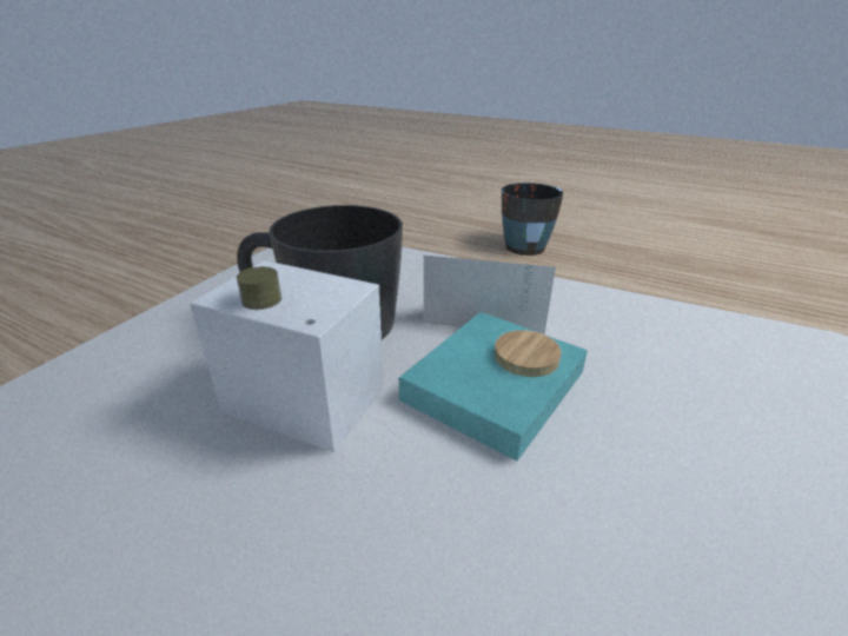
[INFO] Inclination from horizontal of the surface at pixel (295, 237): 86 deg
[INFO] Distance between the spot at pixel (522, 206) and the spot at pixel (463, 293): 133 millimeters
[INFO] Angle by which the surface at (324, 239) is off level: 85 deg
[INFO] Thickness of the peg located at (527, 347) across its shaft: 36 millimeters
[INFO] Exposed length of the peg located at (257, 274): 13 millimeters
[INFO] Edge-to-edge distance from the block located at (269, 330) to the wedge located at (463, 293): 75 millimeters
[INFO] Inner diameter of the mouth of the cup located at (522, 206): 51 millimeters
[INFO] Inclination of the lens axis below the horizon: 31 deg
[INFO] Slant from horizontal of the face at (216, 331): 90 deg
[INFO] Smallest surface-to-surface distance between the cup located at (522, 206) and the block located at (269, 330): 213 millimeters
